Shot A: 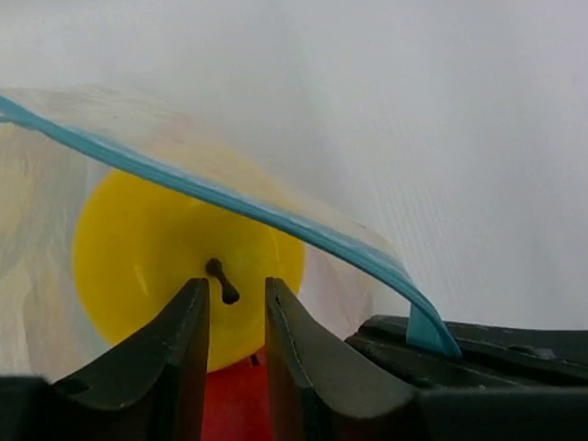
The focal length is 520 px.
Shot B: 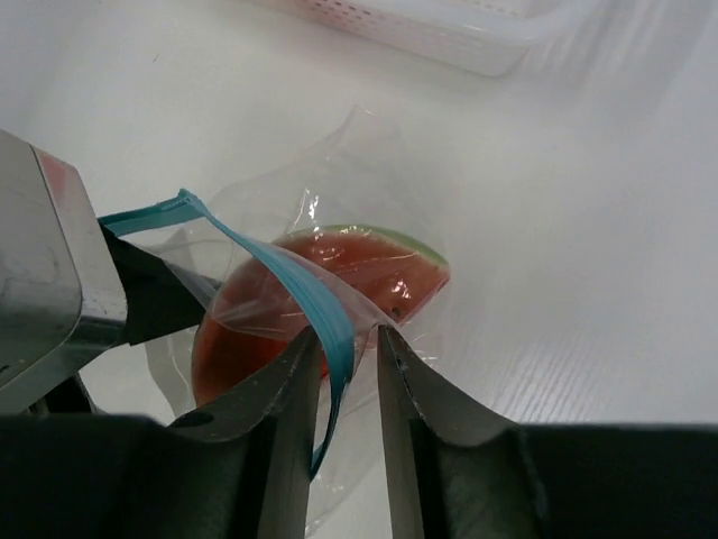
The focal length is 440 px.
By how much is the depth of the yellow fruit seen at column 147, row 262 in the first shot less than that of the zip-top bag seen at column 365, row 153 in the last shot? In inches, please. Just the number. 6.0
